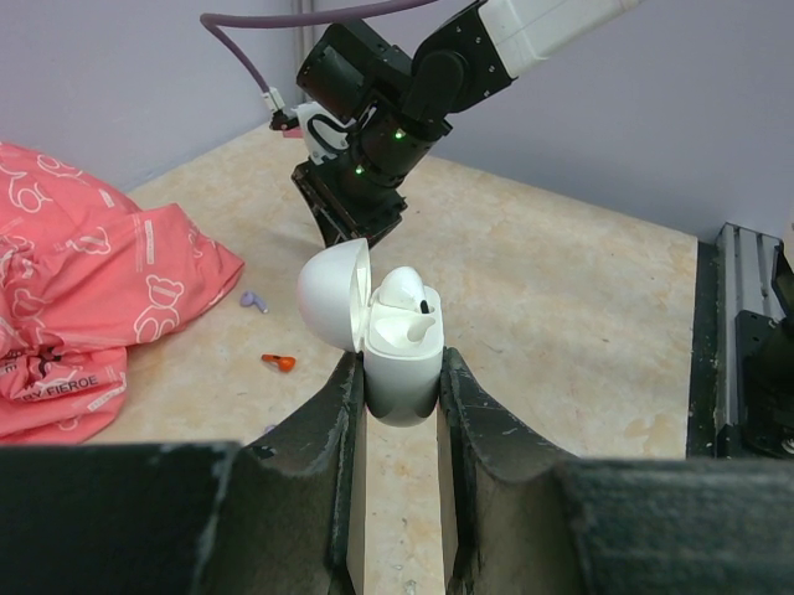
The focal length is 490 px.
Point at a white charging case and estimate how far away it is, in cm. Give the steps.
Position in the image: (401, 341)
Endpoints: (327, 249), (436, 396)
Span in pixels = sqrt((436 - 327)^2 + (396 - 249)^2) = 183 px
True span: about 4.6 cm
Depth = focal length * true span / span in pixels = 490 * 4.6 / 183 = 12.3 cm
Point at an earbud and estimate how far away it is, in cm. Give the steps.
Position in the image: (401, 291)
Endpoints: (382, 282), (424, 292)
Span in pixels = sqrt((424 - 382)^2 + (292 - 282)^2) = 43 px
True span: about 1.2 cm
Depth = focal length * true span / span in pixels = 490 * 1.2 / 43 = 13.7 cm
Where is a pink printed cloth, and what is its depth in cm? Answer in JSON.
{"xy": [103, 275], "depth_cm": 41.8}
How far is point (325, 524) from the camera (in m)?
0.069
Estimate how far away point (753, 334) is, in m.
0.519
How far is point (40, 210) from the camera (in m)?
0.444
